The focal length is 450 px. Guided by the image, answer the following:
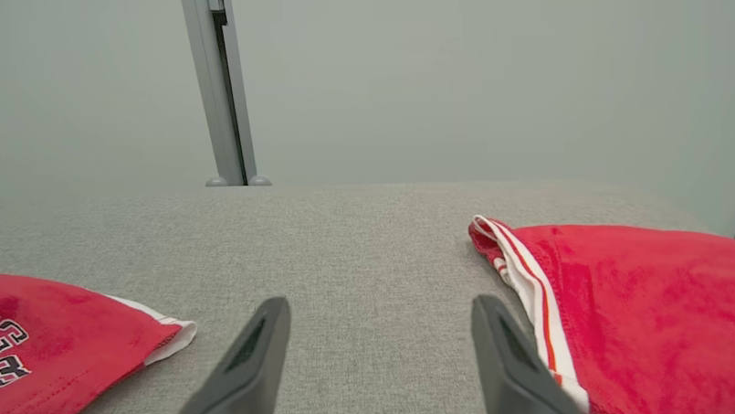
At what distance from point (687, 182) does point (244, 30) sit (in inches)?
32.72

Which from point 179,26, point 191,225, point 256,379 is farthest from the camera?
point 179,26

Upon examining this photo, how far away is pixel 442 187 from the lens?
1.469ft

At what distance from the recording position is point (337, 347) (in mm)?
230

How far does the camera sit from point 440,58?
0.735 m

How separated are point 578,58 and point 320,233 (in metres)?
0.605

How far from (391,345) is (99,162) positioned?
0.722m

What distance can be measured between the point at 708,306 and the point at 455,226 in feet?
0.574

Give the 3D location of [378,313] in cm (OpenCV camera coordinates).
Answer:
(0.6, 6.1, 25.6)

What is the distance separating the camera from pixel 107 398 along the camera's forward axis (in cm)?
19.9

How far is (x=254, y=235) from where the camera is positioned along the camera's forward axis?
34.1 centimetres

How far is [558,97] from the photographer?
0.771 m

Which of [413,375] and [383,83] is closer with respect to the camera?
[413,375]

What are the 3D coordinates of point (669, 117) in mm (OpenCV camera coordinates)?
(527, -156, 796)

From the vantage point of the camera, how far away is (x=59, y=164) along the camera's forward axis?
0.765 metres

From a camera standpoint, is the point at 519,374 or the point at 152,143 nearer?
the point at 519,374

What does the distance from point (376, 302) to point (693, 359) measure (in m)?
0.161

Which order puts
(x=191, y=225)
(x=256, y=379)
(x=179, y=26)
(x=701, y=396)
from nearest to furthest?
(x=256, y=379)
(x=701, y=396)
(x=191, y=225)
(x=179, y=26)

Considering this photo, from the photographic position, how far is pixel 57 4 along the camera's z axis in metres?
0.673

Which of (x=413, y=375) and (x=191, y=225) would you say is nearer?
(x=413, y=375)

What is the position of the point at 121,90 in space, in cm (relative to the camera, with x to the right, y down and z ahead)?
(-38.2, -17.8, 72.8)

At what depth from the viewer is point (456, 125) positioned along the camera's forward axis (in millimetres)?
780

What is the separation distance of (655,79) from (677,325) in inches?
27.20
